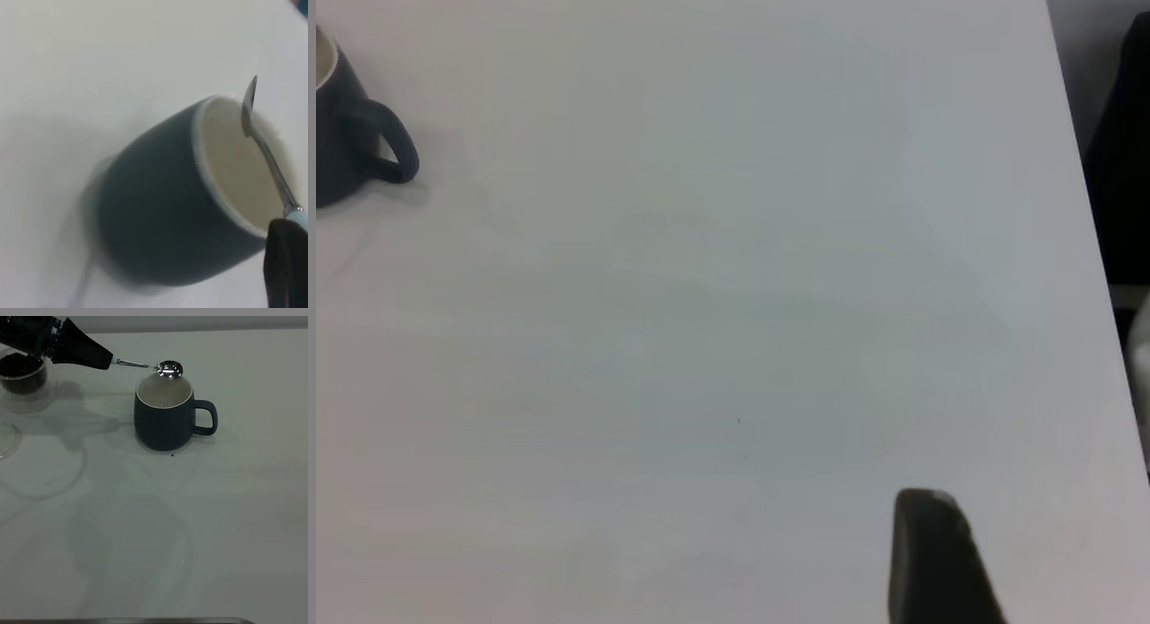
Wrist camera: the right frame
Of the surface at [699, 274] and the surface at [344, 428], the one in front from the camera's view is the surface at [344, 428].
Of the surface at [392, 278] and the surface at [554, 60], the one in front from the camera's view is the surface at [392, 278].
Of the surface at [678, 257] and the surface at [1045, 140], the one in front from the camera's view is the surface at [678, 257].
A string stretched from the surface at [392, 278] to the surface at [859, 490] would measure 311 mm.
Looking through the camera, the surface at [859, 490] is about 501 mm away.
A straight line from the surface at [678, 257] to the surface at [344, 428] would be 223 mm long.
